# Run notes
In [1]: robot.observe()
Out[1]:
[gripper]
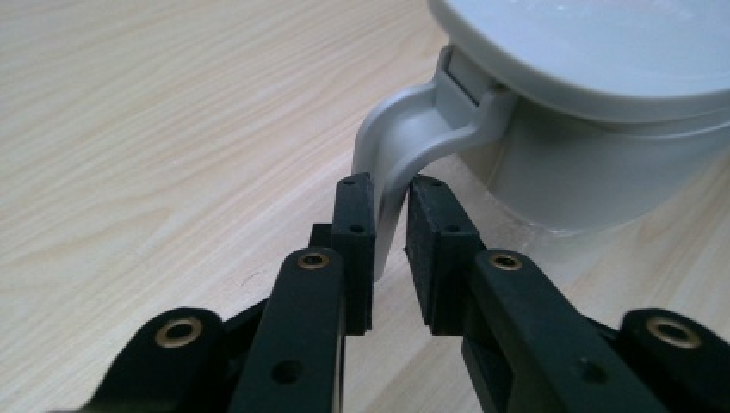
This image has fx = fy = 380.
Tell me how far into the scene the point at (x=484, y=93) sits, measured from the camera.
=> 0.093 m.
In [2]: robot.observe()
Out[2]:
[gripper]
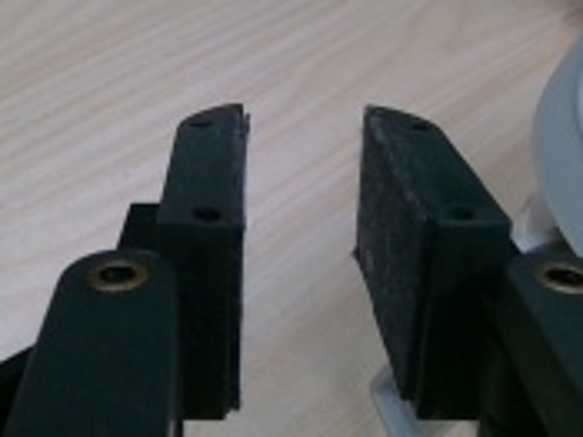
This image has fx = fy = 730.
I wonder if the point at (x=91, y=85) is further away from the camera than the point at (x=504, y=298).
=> Yes.
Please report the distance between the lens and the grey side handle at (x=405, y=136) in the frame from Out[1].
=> 0.116 m.
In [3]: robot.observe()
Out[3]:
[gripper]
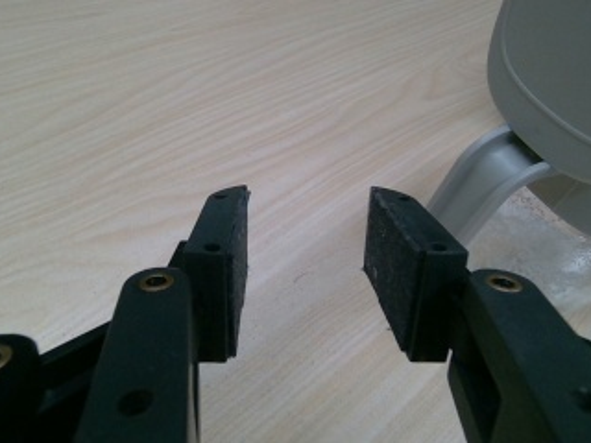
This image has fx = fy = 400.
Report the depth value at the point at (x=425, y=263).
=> 0.079 m.
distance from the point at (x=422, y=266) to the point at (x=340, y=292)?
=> 0.120 m.
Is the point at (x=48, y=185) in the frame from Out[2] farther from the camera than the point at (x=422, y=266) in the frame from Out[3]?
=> Yes.
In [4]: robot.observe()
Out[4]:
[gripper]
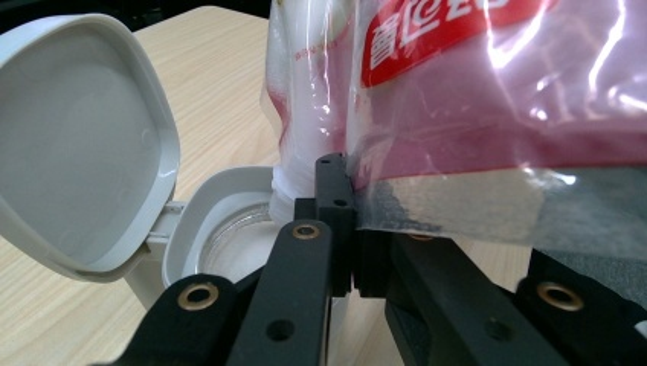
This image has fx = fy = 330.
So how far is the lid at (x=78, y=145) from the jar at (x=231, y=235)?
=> 0.077 m.
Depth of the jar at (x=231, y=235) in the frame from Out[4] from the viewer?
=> 0.165 m.
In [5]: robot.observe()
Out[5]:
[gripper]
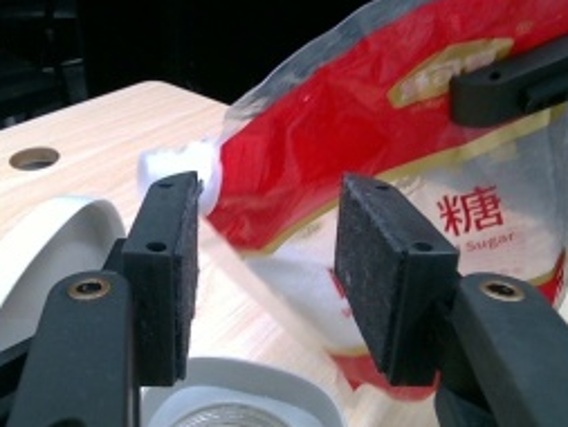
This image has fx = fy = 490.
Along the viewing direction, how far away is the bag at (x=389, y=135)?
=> 0.160 m.
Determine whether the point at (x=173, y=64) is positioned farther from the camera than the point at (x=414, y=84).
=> Yes.
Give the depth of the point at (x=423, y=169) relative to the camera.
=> 0.171 m.
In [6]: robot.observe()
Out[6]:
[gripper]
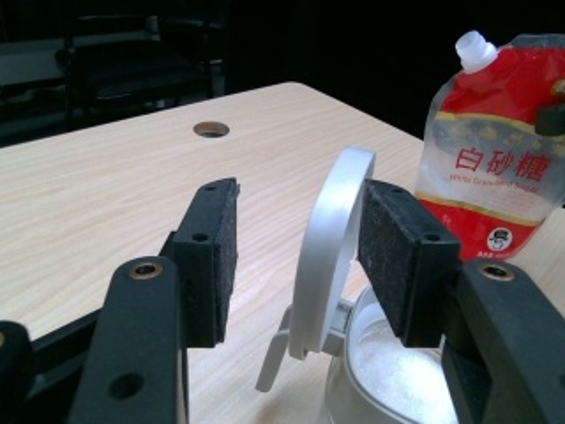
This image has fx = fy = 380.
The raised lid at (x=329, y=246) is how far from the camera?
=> 0.116 m.
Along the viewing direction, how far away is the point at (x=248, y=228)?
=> 0.373 m.
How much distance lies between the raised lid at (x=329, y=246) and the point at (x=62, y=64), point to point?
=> 1.295 m.
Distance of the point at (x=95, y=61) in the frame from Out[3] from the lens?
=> 0.295 m.
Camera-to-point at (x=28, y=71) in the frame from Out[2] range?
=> 0.273 m.
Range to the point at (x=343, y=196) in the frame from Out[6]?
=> 0.121 m.
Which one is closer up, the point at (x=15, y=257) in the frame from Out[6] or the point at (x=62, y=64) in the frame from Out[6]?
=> The point at (x=15, y=257) in the frame from Out[6].
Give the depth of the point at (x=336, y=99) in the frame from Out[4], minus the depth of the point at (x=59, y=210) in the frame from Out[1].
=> -0.046 m.
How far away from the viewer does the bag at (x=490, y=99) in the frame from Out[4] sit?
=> 0.059 m.
